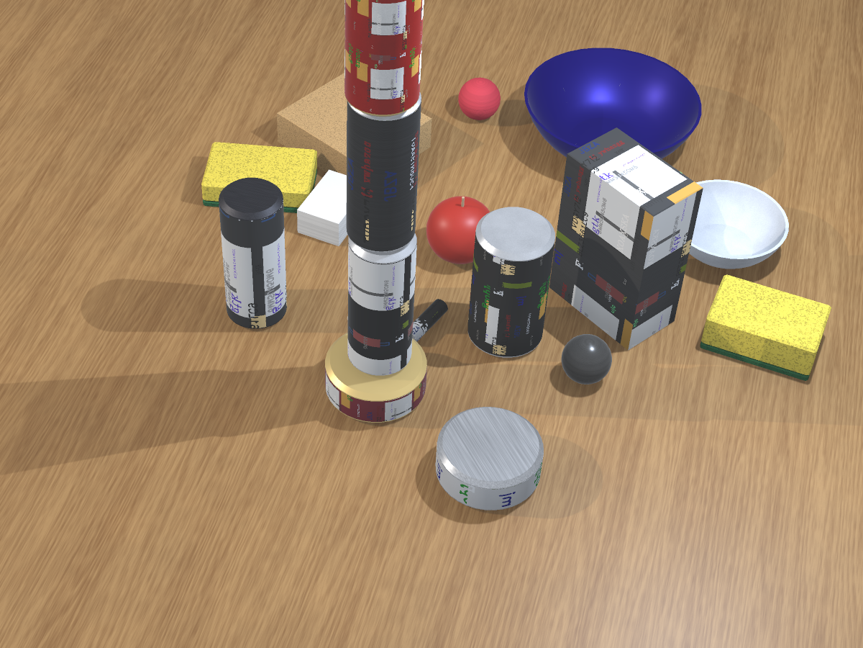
[request] So how far away from us is the ball near 586,358 in this picture, in cm? Roughly is fine. Format: JSON
[reply] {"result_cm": 129}
[request] So how far away from us is the can near 374,389 in this picture, in cm? Roughly is fine. Format: JSON
[reply] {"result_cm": 126}
[request] So how far away from us is the spot at pixel 333,273 in this picture, in cm? Roughly is fine. Format: JSON
[reply] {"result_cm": 140}
